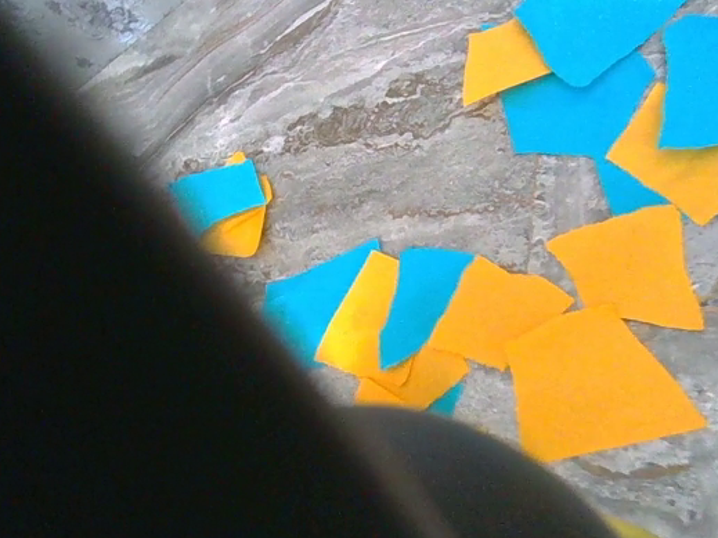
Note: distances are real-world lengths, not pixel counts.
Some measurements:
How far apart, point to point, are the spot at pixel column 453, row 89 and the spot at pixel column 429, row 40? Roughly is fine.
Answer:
About 0.04 metres.
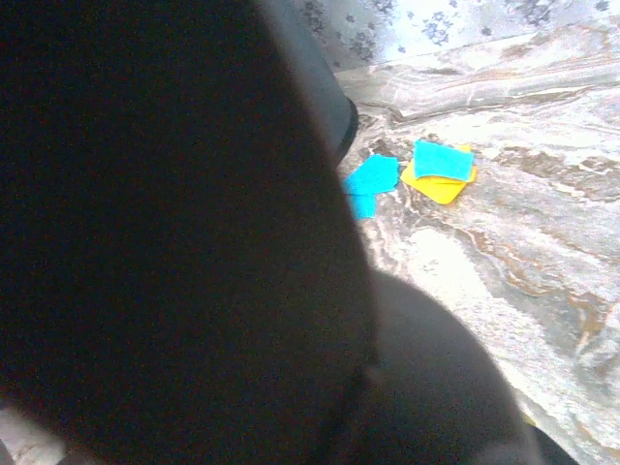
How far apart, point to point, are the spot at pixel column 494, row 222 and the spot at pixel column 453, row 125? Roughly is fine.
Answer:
About 0.15 metres.
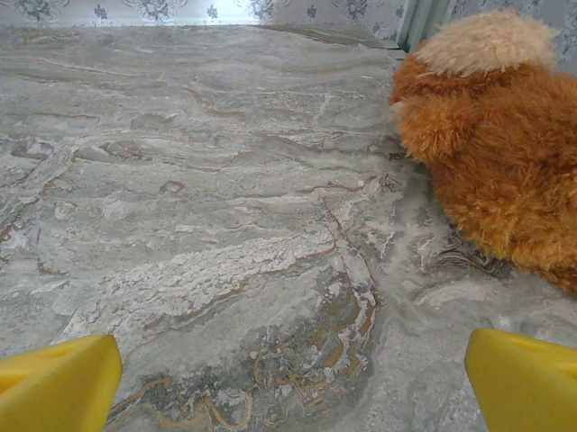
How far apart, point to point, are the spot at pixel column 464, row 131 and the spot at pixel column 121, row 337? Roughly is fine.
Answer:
About 0.20 metres.
